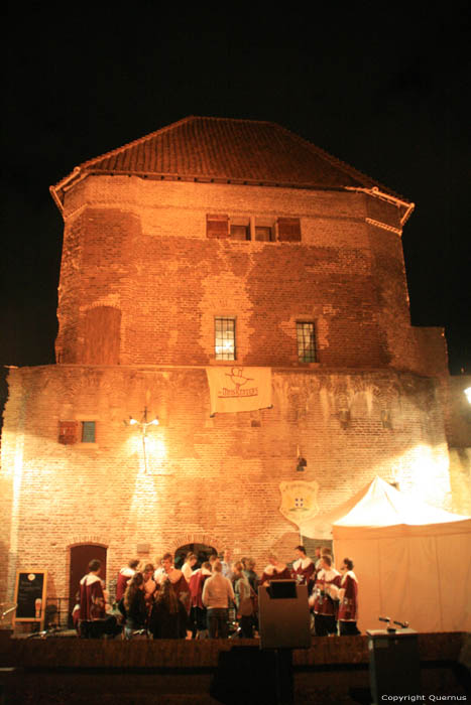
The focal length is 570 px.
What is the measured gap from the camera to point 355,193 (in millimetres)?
20688

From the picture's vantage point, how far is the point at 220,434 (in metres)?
16.0

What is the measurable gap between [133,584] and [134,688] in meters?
2.32

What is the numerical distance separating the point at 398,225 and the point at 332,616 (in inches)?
597

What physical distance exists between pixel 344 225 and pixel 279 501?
397 inches

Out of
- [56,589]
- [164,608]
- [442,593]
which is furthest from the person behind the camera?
[56,589]

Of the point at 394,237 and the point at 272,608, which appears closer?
the point at 272,608

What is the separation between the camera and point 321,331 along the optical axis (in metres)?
19.0

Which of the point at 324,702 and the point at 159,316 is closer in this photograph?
the point at 324,702

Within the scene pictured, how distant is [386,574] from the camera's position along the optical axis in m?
12.6

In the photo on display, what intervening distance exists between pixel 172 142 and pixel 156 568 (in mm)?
15515

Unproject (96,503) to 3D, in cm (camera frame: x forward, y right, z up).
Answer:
(1506, -365, -395)

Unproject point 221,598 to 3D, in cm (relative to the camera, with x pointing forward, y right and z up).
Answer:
(1049, -26, -450)

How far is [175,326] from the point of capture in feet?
59.8

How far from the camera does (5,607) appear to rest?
14250 mm

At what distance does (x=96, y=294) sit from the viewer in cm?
1805

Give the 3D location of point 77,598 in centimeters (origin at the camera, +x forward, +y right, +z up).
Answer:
(1349, -372, -579)

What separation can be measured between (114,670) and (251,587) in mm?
4463

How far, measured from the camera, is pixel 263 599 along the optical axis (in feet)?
23.8

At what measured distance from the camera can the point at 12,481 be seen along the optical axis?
1513cm

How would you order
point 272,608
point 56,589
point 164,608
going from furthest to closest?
1. point 56,589
2. point 164,608
3. point 272,608

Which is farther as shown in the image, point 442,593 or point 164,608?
point 442,593

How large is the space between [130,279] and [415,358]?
10180 mm
